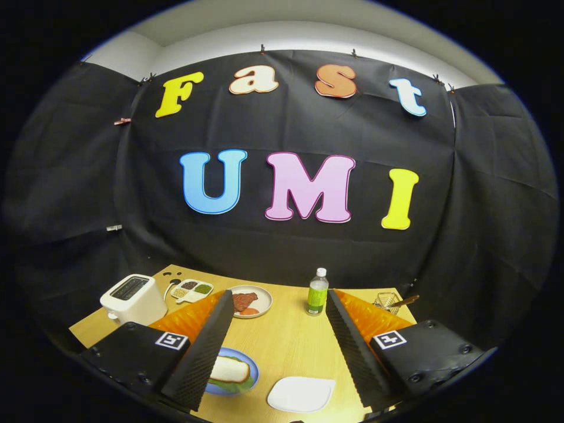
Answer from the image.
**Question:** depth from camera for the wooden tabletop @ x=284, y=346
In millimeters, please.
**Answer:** Maybe 406 millimeters.

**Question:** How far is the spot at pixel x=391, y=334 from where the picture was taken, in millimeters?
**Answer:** Approximately 64 millimeters.

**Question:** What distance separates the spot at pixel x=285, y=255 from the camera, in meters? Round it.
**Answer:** Somewhere near 0.80 meters.

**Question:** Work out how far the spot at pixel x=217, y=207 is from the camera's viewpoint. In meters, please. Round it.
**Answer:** Close to 0.80 meters.

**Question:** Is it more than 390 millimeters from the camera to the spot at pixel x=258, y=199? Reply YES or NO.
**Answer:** YES.

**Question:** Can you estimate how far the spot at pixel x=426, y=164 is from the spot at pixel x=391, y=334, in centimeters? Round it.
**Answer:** Approximately 90 centimeters.

